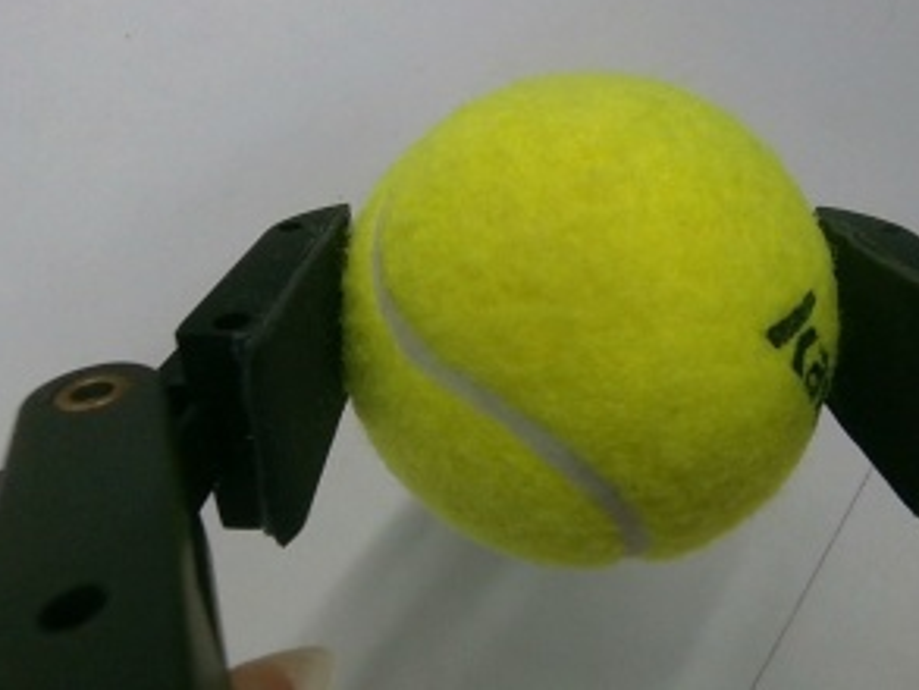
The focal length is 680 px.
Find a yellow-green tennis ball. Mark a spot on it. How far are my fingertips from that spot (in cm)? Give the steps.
Where the fingertips would meet: at (566, 284), depth ≈ 10.8 cm
Yellow-green tennis ball: at (588, 290), depth ≈ 6.0 cm
Ahead = object depth − fingertip depth = 6.0 − 10.8 = -4.8 cm
Right of the fingertips ≈ 0.0 cm
Down from the fingertips ≈ 0.3 cm
Total distance = √(ahead² + right² + down²) = √((-4.8)² + 0.0² + 0.3²) = 4.8 cm
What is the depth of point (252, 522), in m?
0.078
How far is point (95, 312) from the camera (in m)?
0.168
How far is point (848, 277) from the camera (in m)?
0.093
